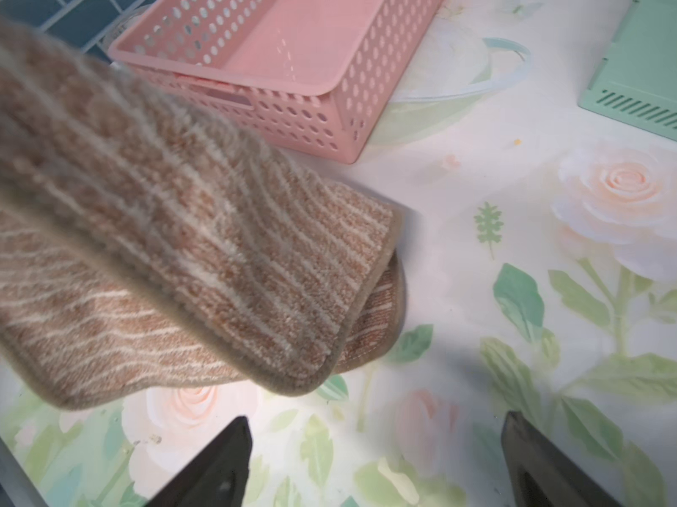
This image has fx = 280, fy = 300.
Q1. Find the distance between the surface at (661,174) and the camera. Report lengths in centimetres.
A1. 19.7

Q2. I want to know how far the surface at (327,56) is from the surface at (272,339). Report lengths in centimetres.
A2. 32.7

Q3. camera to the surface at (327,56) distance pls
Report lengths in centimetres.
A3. 34.5

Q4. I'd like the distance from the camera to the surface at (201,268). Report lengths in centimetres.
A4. 12.5

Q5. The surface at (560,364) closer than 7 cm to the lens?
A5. no

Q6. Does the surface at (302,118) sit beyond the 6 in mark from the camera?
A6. yes

